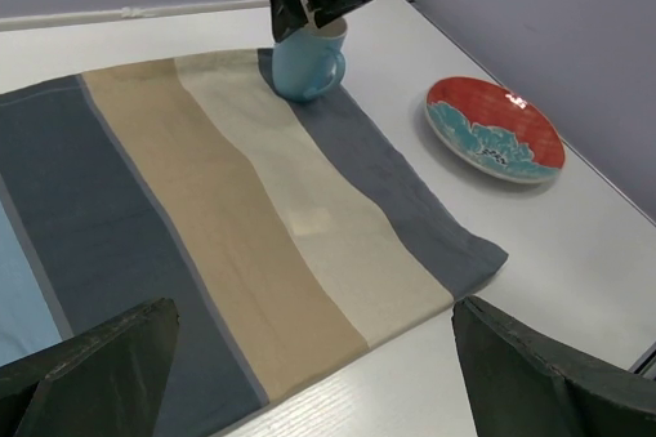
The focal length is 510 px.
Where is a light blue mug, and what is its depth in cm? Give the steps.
Position in the image: (309, 62)
Opposite edges: (309, 23), (309, 99)
Size in pixels = 99 − 23 = 76 px
Actual size ≈ 9.1 cm
Depth = focal length × actual size ÷ size in pixels = 510 × 9.1 ÷ 76 = 61.1 cm
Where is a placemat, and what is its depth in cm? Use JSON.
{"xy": [86, 195], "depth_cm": 45.9}
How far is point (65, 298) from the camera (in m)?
0.397
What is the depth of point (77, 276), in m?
0.411
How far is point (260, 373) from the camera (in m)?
0.411
